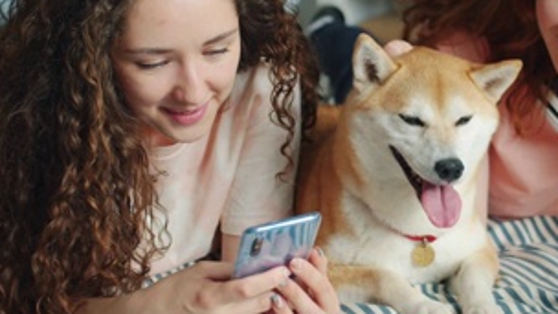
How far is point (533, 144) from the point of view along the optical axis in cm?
172

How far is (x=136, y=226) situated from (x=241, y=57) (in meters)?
0.25

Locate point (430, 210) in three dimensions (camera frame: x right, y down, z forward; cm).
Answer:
(17, 6, 135)

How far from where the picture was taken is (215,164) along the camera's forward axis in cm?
149

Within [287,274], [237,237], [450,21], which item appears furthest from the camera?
[450,21]

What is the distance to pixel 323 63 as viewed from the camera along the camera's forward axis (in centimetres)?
219

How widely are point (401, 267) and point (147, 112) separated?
0.36m

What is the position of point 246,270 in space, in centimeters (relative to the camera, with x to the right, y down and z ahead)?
(-3, 12, 123)

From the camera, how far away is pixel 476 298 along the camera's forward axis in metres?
1.37

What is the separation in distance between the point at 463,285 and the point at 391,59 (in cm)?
28

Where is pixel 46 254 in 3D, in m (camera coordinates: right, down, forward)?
(-0.26, 0.11, 1.34)

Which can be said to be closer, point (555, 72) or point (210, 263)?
point (210, 263)

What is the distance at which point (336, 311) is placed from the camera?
4.39 feet

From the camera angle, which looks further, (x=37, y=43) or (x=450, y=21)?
(x=450, y=21)

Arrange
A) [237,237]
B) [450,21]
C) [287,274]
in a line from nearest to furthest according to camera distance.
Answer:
[287,274] → [237,237] → [450,21]

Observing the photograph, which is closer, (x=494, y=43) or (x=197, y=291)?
(x=197, y=291)

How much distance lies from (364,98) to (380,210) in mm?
139

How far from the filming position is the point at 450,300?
1.43m

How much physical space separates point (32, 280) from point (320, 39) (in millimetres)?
1011

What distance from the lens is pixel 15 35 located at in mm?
1402

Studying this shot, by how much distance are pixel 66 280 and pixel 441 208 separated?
0.43 metres

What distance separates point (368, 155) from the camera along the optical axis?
139 cm

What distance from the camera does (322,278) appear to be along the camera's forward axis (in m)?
1.27
